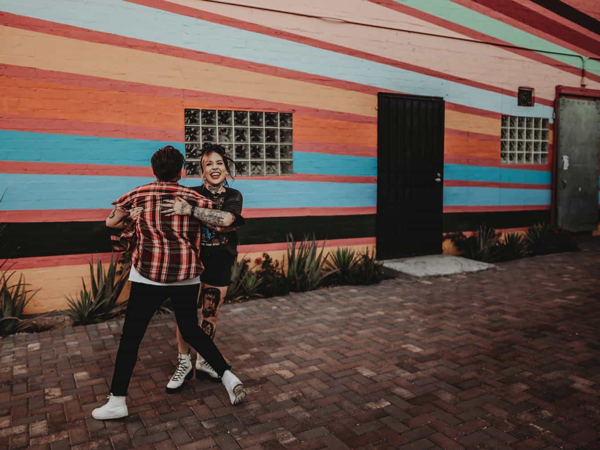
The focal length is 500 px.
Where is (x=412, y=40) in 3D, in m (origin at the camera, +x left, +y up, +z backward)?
(-1.79, 2.93, -7.99)

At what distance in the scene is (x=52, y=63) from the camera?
5.50 metres

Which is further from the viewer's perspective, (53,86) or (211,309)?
(53,86)

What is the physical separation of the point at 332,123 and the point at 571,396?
4.82 meters

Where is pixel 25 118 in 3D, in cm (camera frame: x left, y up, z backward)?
(299, 116, -541)

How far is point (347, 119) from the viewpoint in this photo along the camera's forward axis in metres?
7.47

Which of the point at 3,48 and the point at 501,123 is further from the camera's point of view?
the point at 501,123

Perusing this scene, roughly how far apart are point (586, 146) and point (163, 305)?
8.99m

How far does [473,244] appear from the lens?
28.3 ft

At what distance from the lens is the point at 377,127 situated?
7753 mm

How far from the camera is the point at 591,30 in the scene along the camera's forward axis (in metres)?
10.0

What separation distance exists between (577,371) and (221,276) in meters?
2.96

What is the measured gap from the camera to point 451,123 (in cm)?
854

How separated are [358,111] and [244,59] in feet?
6.35

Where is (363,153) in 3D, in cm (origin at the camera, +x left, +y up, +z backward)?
(-96, 109, -766)

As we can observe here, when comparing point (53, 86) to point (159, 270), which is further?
point (53, 86)

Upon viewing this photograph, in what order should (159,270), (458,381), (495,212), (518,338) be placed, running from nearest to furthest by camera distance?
(159,270), (458,381), (518,338), (495,212)

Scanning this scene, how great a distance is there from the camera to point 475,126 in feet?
28.9

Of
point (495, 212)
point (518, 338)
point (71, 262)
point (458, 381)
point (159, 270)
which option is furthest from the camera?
point (495, 212)

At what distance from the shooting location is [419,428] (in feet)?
10.6

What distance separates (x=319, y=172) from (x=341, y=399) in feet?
13.8

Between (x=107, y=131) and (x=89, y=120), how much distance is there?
0.23 meters

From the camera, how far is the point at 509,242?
29.1 feet
